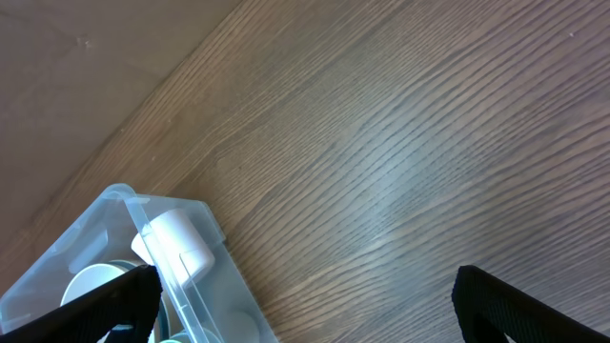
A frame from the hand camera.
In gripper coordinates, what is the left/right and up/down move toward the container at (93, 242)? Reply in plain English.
Go 264 mm left and 172 mm down.
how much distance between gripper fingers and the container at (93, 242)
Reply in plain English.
About 396 mm.
